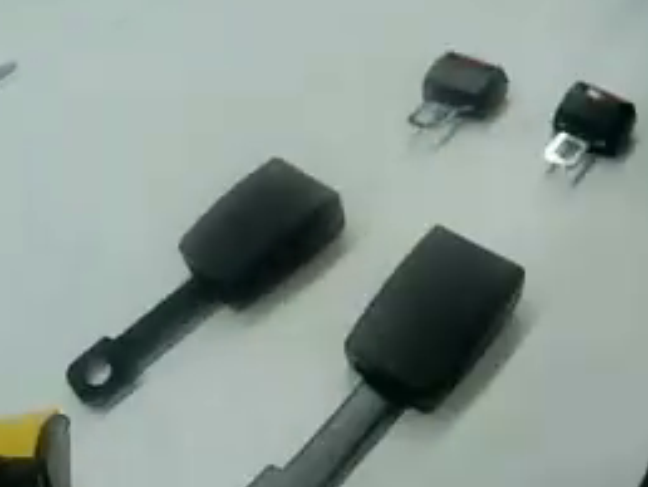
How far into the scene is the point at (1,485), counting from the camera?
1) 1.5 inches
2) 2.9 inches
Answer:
2
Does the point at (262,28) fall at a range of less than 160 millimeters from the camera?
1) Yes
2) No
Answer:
2
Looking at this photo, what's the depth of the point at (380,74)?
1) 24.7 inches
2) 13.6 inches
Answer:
2
